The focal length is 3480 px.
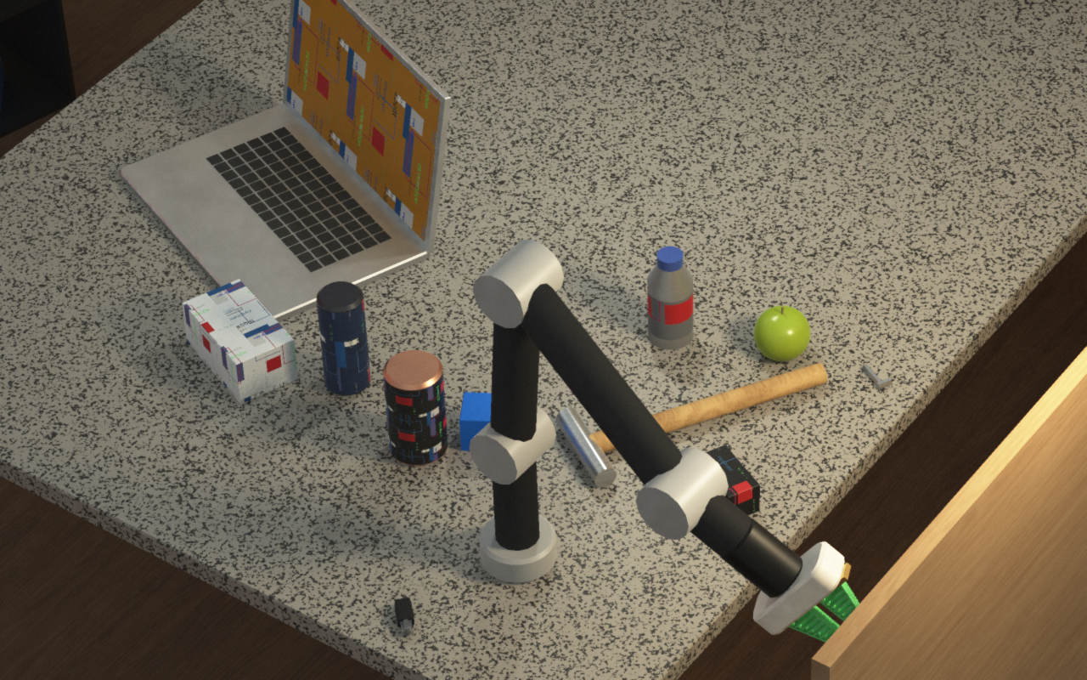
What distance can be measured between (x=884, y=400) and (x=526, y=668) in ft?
1.876

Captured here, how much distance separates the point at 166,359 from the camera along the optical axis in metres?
4.045

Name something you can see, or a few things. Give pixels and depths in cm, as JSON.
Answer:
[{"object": "laptop", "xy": [312, 169], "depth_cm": 428.2}, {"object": "can", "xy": [415, 407], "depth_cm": 383.2}]

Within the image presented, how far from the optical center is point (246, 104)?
14.447 feet

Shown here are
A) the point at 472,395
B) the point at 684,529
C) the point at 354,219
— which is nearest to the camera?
the point at 684,529

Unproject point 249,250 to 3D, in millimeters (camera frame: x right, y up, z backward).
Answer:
(-352, 107, -4169)

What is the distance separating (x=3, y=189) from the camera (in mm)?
4291

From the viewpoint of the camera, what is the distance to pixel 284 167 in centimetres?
428.6

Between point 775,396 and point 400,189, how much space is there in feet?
1.802

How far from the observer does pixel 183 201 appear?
13.918ft

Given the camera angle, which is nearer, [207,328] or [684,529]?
[684,529]

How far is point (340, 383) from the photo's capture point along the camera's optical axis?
156.30 inches

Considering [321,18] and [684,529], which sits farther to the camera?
[321,18]

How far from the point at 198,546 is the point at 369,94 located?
26.07 inches

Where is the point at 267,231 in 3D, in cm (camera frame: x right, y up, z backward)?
(-33.2, 13.0, -419.4)

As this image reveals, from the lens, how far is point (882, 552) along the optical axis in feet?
15.205

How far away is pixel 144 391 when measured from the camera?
13.135 feet

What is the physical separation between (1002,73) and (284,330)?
1.026m
